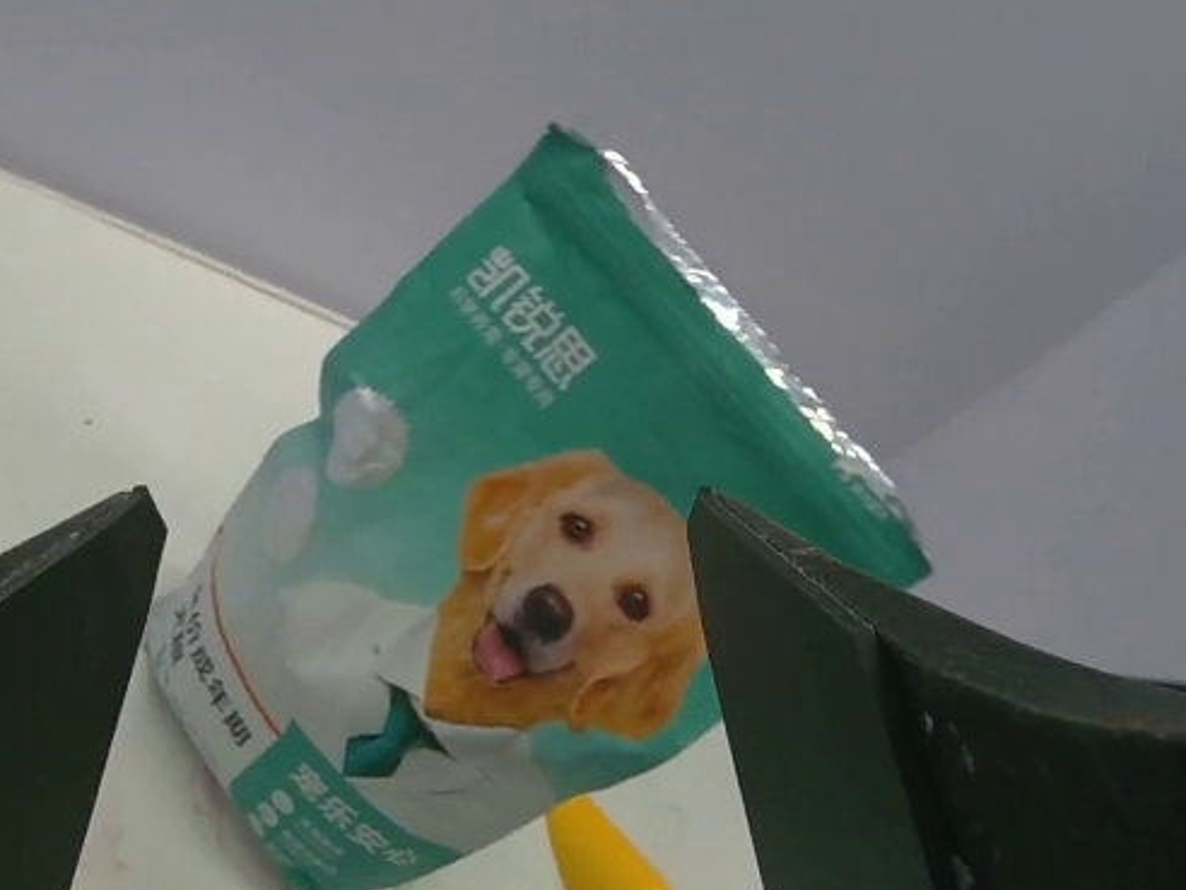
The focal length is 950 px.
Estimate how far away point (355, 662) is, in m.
0.403
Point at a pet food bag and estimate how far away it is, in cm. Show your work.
Pixel: (432, 635)
Endpoints: (342, 341), (646, 767)
Size in the image = √((646 − 342)² + (767 − 341)²) = 523 px
Physical size ≈ 20.6 cm
Depth = focal length × physical size / size in the image = 950 × 20.6 / 523 = 37.4 cm
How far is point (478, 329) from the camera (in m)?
0.387
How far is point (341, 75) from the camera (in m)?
0.693
